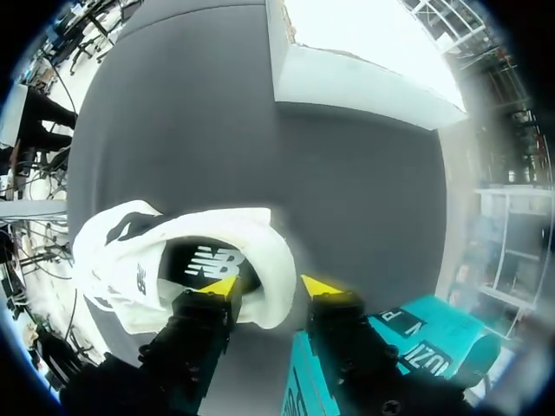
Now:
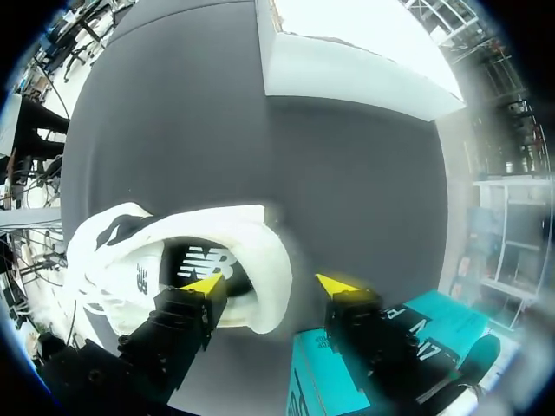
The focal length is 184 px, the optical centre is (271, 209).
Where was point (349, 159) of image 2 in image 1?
[352, 166]
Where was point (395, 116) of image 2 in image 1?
[398, 125]
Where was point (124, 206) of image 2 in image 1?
[133, 204]
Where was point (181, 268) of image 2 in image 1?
[189, 266]
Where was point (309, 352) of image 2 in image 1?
[307, 350]
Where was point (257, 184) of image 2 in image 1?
[264, 187]
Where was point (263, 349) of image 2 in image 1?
[263, 347]
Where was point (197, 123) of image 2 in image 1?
[206, 126]
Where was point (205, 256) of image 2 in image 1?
[213, 255]
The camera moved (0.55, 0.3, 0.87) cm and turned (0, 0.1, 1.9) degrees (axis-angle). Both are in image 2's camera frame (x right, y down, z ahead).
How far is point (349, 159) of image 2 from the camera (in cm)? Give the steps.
Same point in image 1: (352, 166)
Lens distortion: too large to triangulate
Depth ≈ 19.5 cm
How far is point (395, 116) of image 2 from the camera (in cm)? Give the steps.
Same point in image 1: (398, 125)
Lens distortion: too large to triangulate
Depth ≈ 20.0 cm
